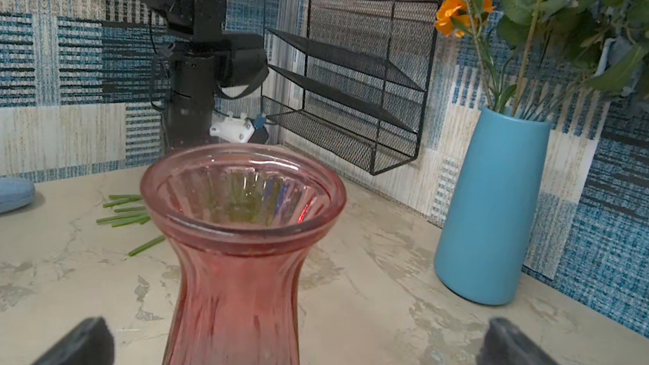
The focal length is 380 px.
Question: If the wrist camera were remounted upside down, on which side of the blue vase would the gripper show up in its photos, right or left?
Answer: right

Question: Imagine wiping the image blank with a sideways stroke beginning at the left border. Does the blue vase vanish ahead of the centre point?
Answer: no

